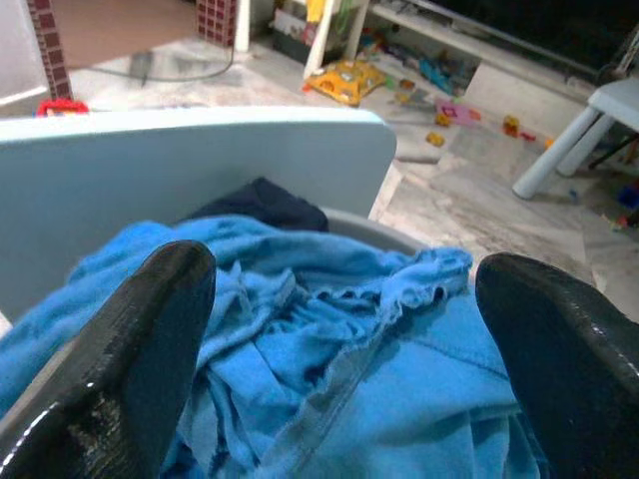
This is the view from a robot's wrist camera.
the surface at [241, 446] z-depth (centimetres) = 16
the surface at [22, 153] z-depth (centimetres) = 26
the surface at [547, 329] z-depth (centimetres) = 7
the surface at [408, 391] z-depth (centimetres) = 17
